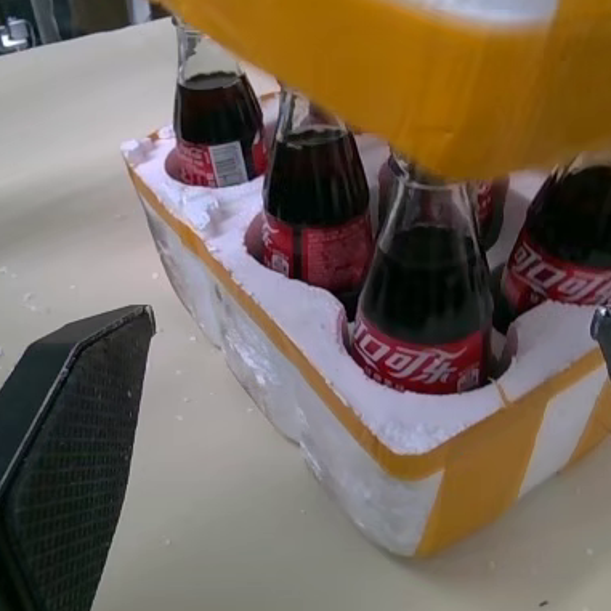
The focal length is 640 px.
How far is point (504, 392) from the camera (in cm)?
21.7
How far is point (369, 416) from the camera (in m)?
0.214
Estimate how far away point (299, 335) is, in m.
0.244
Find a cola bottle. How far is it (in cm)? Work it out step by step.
Pixel: (420, 339)
Edges: (370, 270), (489, 294)
Span in the image = sqrt((489 - 370)^2 + (294 - 270)^2) = 121 px
Real span: about 4.1 cm
Depth = focal length * real span / span in the image = 640 * 4.1 / 121 = 21.7 cm
